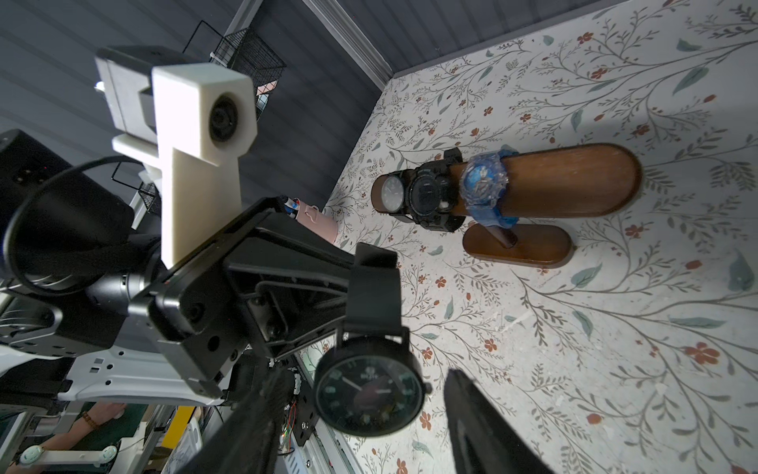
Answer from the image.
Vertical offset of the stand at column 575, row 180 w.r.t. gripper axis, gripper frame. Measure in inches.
Should be 1.4 inches up.
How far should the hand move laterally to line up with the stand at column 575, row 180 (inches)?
5.6 inches right, approximately.
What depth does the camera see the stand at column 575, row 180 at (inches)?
The stand at column 575, row 180 sits about 7.2 inches away.
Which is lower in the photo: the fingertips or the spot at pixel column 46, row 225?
The fingertips are lower in the photo.
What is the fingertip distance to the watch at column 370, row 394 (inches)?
I'd put it at 0.3 inches.
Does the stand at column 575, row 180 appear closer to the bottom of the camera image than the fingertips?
No.
